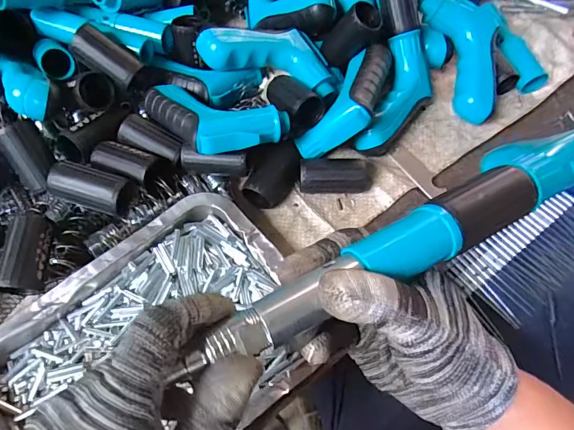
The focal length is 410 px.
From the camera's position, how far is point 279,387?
12.30 inches

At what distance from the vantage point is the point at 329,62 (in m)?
0.458

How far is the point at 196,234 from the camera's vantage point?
1.209 ft

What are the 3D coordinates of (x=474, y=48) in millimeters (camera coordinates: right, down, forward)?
(209, -186, 465)

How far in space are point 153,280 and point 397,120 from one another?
0.292 metres

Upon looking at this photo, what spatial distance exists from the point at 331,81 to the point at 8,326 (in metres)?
0.380

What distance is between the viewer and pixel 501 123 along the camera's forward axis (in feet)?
1.544

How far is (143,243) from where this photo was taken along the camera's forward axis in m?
0.354

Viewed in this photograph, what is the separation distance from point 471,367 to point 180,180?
0.290 m

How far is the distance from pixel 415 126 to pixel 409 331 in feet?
1.093

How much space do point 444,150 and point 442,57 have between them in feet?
0.382

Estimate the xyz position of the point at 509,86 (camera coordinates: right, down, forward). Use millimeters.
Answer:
(269, -155, 506)

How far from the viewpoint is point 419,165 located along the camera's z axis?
0.440m

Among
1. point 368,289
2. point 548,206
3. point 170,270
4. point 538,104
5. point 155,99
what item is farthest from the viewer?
point 548,206

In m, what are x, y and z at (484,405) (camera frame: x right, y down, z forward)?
(0.100, 0.097, 0.212)

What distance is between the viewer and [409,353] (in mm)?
199

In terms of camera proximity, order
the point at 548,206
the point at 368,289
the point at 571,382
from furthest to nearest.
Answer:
the point at 548,206 → the point at 571,382 → the point at 368,289

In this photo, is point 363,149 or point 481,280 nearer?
point 363,149

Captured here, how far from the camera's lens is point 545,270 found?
73.4 centimetres

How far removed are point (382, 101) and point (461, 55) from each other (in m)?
0.121

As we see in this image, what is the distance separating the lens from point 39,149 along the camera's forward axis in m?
0.363

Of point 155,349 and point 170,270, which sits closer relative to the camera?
point 155,349
